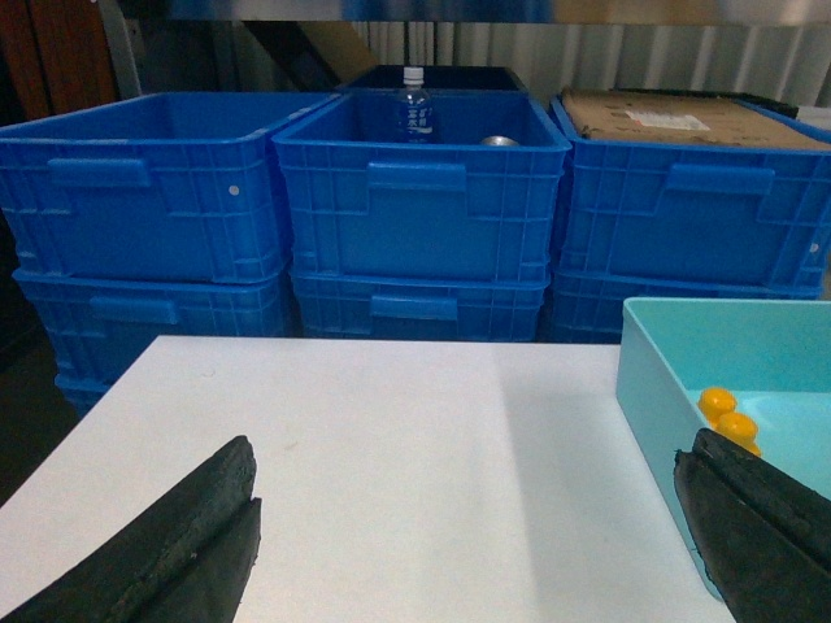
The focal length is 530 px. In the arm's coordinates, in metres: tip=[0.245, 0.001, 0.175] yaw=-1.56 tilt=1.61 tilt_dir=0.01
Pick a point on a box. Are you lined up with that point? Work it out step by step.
Box: at (649, 377)
Where the gripper would land, going straight down: below the image
Gap right in the image ≈ 0.168 m
Gap up in the image ≈ 0.266 m
Image right, in the arm's axes = (cos(yaw), sin(yaw)) = (cos(-1.56), sin(-1.56)) = (0.011, -1.000)
Image up, in the arm's axes = (-sin(yaw), cos(yaw)) = (1.000, 0.011)
Move = gap right · image right + gap up · image up = 0.168 · (0.011, -1.000) + 0.266 · (1.000, 0.011) = (0.268, -0.165) m
Goal = tip + move = (0.245, 0.001) + (0.268, -0.165) = (0.513, -0.164) m
Length of the move = √(0.268² + (-0.165)²) = 0.315 m
Lined up (within 0.02 m)? 0.315 ≥ 0.02, so no
